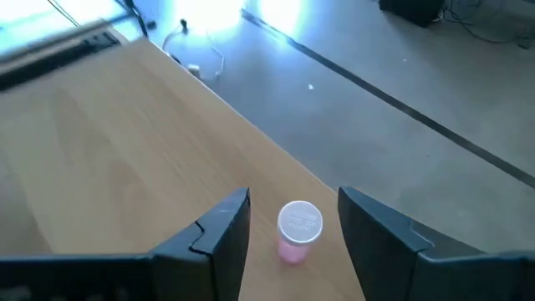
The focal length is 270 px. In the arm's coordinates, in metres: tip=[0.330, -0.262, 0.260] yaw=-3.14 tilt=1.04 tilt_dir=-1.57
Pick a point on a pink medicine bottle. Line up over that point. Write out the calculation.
Pink medicine bottle: at (298, 230)
Spot straight below the gripper: (291, 246)
Offset right in the image ≈ 0.004 m
Offset up in the image ≈ 0.009 m
Image right, in the arm's axes = (cos(yaw), sin(yaw)) = (cos(-3.14), sin(-3.14)) = (-1.000, -0.002)
Image up, in the arm's axes = (-sin(yaw), cos(yaw)) = (0.002, -1.000)
Move = offset right × image right + offset up × image up = 0.004 × (-1.000, -0.002) + 0.009 × (0.002, -1.000) = (-0.004, -0.009) m
Goal = tip + move = (0.330, -0.262) + (-0.004, -0.009) = (0.326, -0.271) m
Length of the move = √((-0.004)² + (-0.009)²) = 0.010 m
Already lined up (within 0.02 m)? 0.010 < 0.02, so yes
